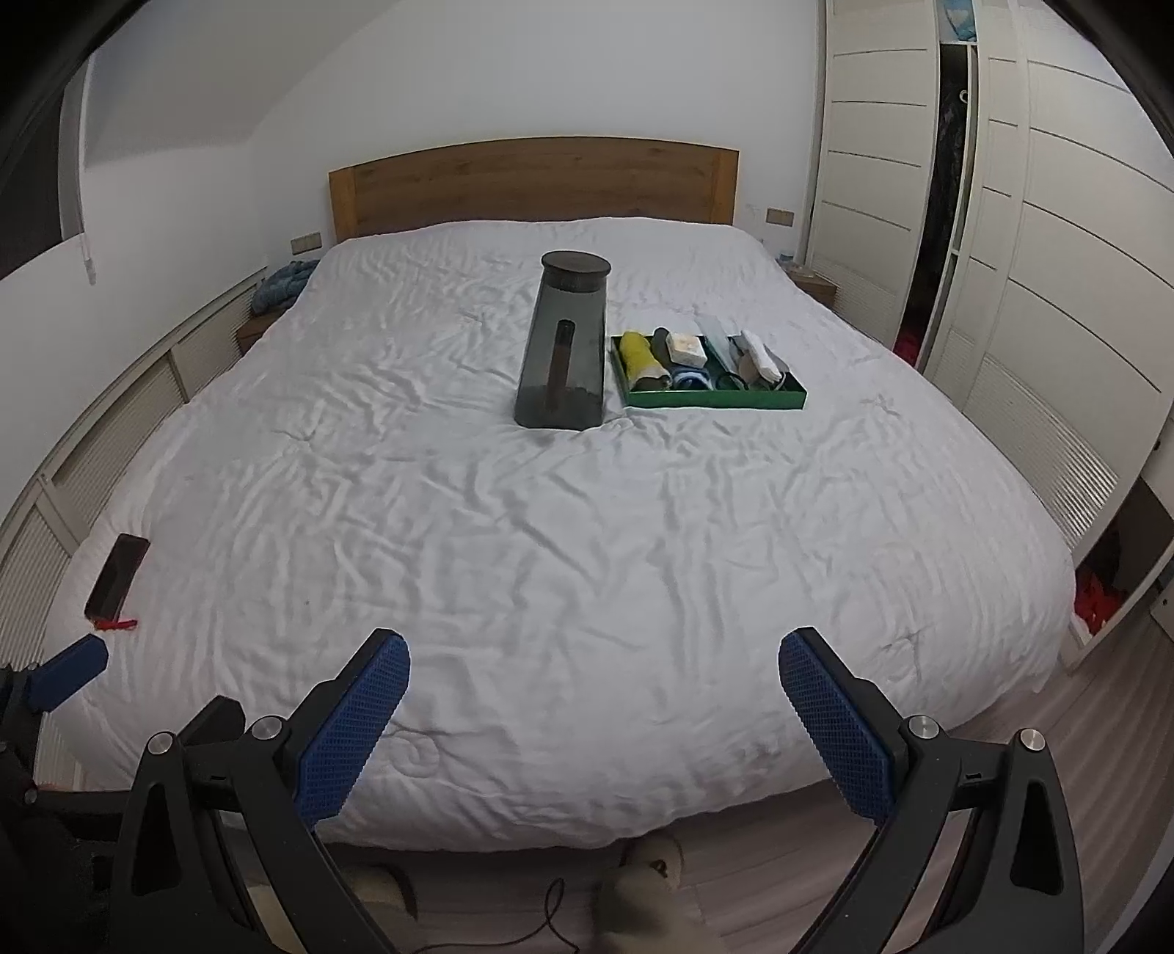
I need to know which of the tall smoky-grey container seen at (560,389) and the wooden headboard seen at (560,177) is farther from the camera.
Looks like the wooden headboard.
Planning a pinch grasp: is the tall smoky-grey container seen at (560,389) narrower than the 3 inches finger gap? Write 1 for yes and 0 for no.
0
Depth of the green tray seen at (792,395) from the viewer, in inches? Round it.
It's about 30 inches away.
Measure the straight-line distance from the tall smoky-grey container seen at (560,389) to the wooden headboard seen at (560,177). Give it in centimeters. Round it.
I get 150 centimeters.
